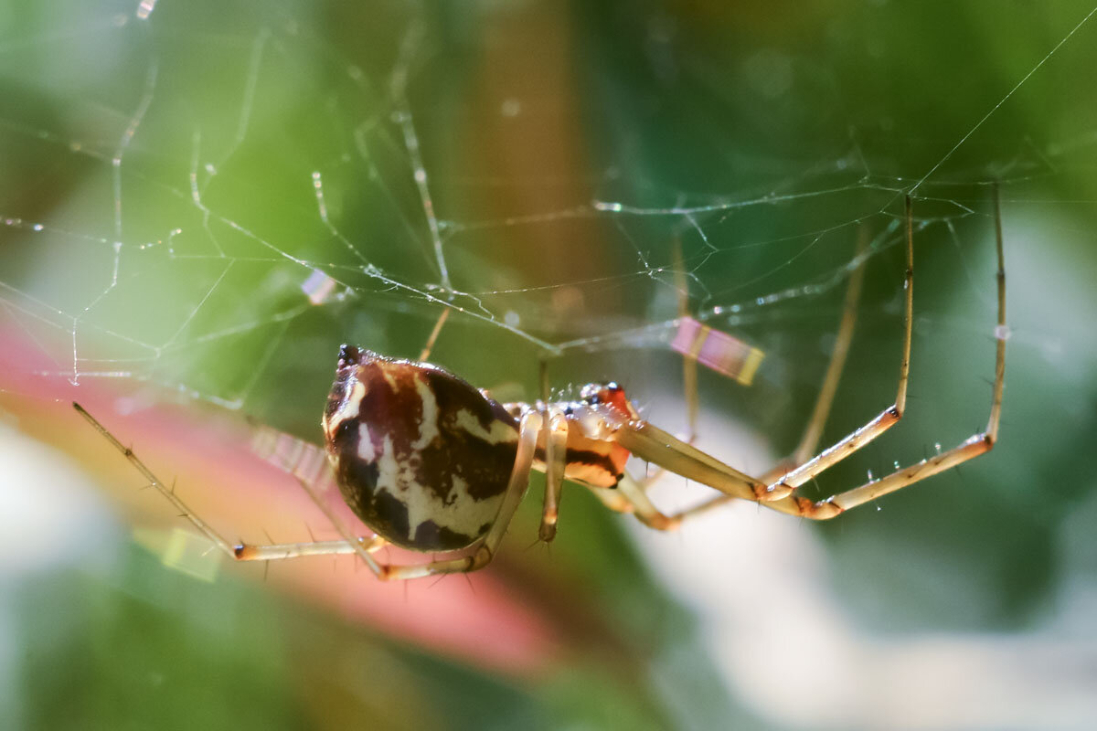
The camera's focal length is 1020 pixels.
- How far away from the viewer does the spider near 495,445 sit? Measure in cm.
= 1.9
- How far away from the viewer does point 1018,59 sit? Measure in cm.
= 2.3
- How far away from the viewer does point 933,29 sit? Measure in cm.
= 2.5
- How far away from the viewer does point 676,587 sit? Measure in cm.
= 2.7
- How far away from the viewer does point 912,613 sit? Measure in cm.
= 2.7
